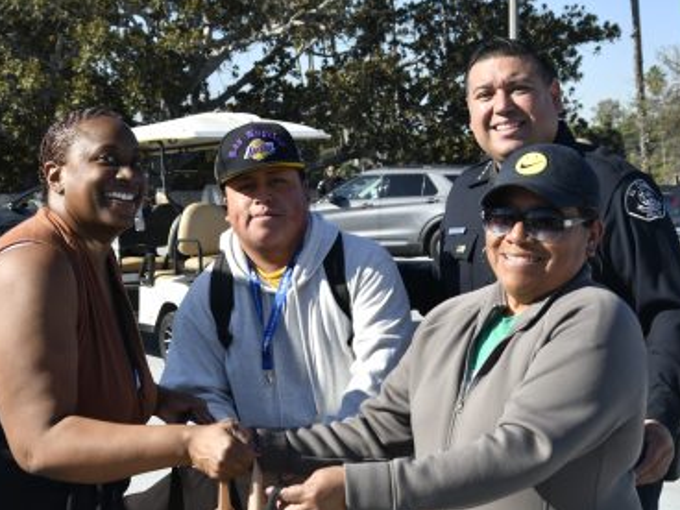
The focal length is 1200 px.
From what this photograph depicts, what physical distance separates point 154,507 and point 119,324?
400mm

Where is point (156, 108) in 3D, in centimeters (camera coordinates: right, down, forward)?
(-435, -347, 2861)

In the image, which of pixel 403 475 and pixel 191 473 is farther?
pixel 191 473

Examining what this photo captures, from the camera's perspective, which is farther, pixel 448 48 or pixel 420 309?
pixel 448 48

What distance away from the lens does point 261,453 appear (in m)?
2.41

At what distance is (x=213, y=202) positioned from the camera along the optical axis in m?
13.4

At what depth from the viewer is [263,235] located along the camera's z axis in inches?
109

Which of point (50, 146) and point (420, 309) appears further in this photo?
point (420, 309)

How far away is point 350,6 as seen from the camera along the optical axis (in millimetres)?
29345

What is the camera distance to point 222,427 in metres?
2.29

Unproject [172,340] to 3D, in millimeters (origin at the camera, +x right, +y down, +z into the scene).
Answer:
(-406, 208, 2916)

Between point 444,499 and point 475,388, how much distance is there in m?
0.28

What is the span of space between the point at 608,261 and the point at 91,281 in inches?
48.9

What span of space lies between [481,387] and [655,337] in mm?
757

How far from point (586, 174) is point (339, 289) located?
724 millimetres

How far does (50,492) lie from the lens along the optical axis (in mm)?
2424

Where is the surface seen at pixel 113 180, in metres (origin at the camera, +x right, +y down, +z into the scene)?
(-0.48, -0.16, 2.55)

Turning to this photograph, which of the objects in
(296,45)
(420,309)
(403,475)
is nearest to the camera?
(403,475)

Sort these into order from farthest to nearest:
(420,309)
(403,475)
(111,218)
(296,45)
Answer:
1. (296,45)
2. (420,309)
3. (111,218)
4. (403,475)

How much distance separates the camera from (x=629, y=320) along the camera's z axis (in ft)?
7.16

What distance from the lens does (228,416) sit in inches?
110

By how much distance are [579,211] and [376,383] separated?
0.68 metres

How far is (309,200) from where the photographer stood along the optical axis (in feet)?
9.63
